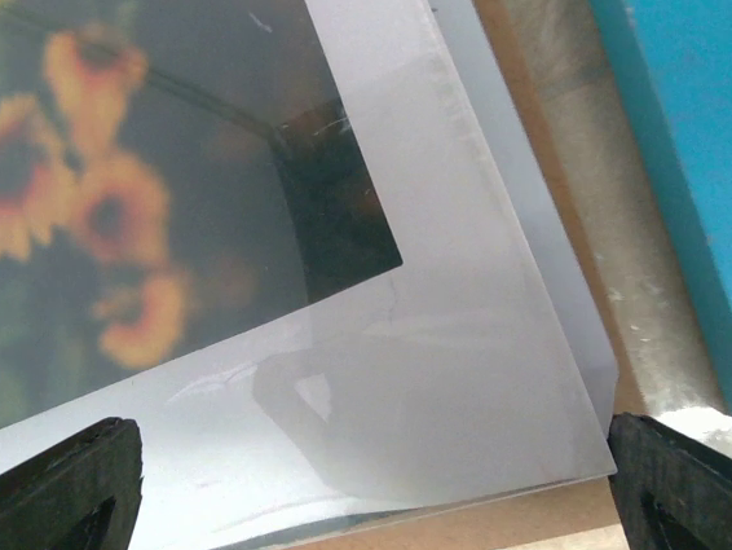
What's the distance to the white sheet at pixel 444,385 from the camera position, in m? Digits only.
0.122

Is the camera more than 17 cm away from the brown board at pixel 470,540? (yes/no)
no

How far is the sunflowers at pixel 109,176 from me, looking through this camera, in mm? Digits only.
139

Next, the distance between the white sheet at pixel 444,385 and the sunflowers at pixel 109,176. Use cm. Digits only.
10.6

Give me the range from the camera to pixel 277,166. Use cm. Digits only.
12.8

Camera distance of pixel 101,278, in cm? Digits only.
14.3

